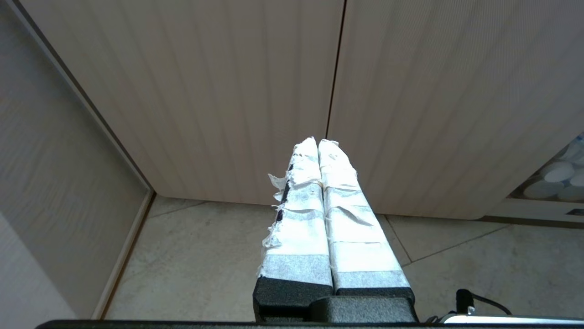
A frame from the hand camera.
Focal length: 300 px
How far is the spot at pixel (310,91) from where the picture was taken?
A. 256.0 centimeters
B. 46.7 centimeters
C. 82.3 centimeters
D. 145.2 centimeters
B
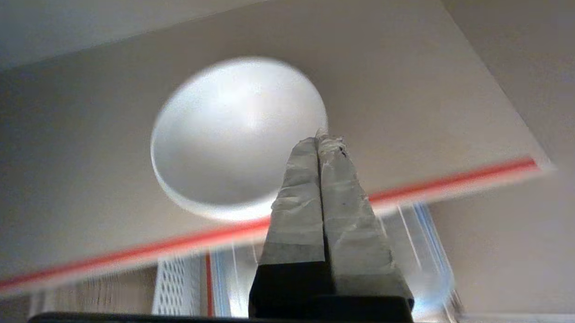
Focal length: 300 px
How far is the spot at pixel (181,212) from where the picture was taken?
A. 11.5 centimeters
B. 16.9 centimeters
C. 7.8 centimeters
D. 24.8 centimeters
D
